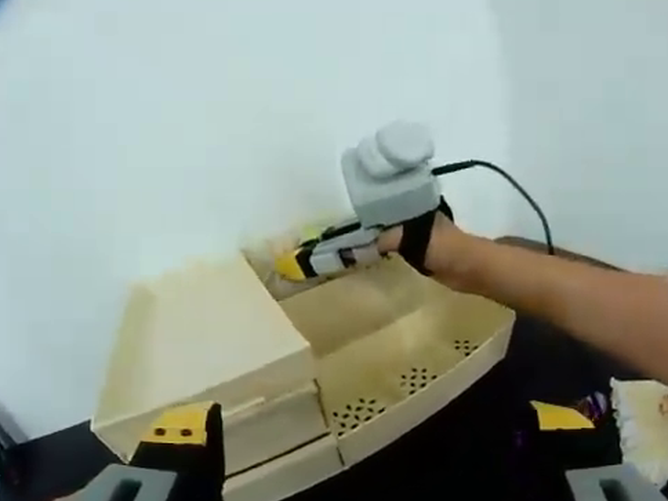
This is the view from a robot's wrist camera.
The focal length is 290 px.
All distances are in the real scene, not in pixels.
> Let me check the distance from pixel x=587, y=442 to pixel x=443, y=409. Use a full sentence.
In the real scene, pixel x=587, y=442 and pixel x=443, y=409 are separated by 20.5cm, point to point.
> What's the distance from my viewpoint to pixel x=443, y=409? Use a full sentence.
Pixel x=443, y=409 appears at a camera distance of 23.3cm.
> Depth order question: does pixel x=456, y=337 come after pixel x=287, y=423 going away from the camera? Reply YES or NO.
YES
> What is the distance between the camera and pixel x=421, y=94? Use a full sentence.
In camera coordinates, pixel x=421, y=94 has a depth of 40.2cm.
> Can you see whether pixel x=585, y=177 or pixel x=587, y=442 is farther from the camera? Use a full sentence.
Of pixel x=585, y=177 and pixel x=587, y=442, the camera is farther from pixel x=585, y=177.
> What's the camera's distance to pixel x=476, y=344? Use a full sentence.
Pixel x=476, y=344 appears at a camera distance of 29.8cm.
